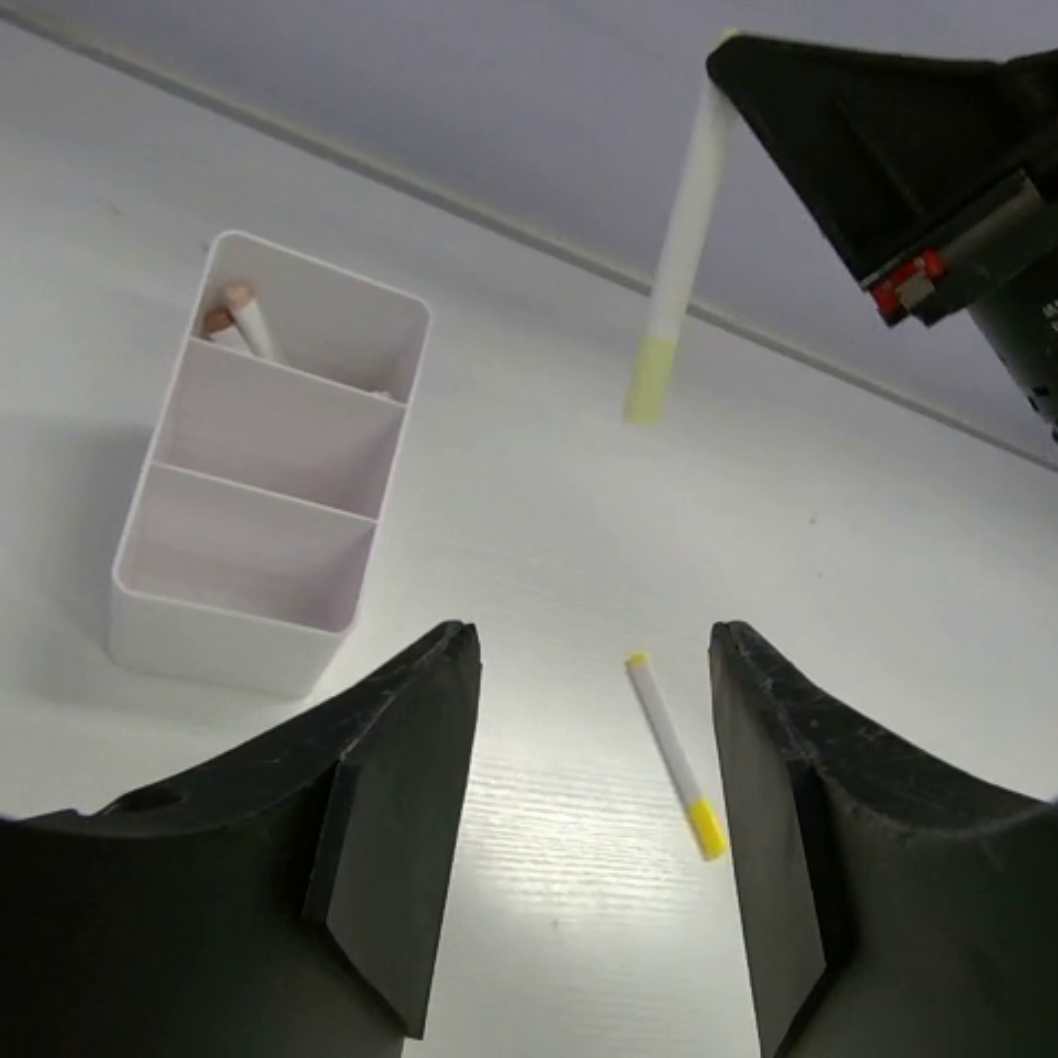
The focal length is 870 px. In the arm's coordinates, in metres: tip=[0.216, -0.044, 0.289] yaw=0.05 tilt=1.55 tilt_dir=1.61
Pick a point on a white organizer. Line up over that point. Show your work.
White organizer: at (239, 534)
Spot straight below the gripper: (283, 962)
Gap right in the picture ≈ -0.065 m
Gap up in the picture ≈ 0.156 m
Picture right, in the arm's axes = (cos(yaw), sin(yaw)) = (cos(0.05), sin(0.05)) = (0.999, 0.050)
Picture up, in the arm's axes = (-sin(yaw), cos(yaw)) = (-0.050, 0.999)
Move = gap right × picture right + gap up × picture up = -0.065 × (0.999, 0.050) + 0.156 × (-0.050, 0.999) = (-0.073, 0.153) m
Goal = tip + move = (0.216, -0.044) + (-0.073, 0.153) = (0.143, 0.109) m
Distance to move = √((-0.073)² + 0.153²) = 0.170 m
Lined up before the move (within 0.02 m)? 0.170 ≥ 0.02, so no
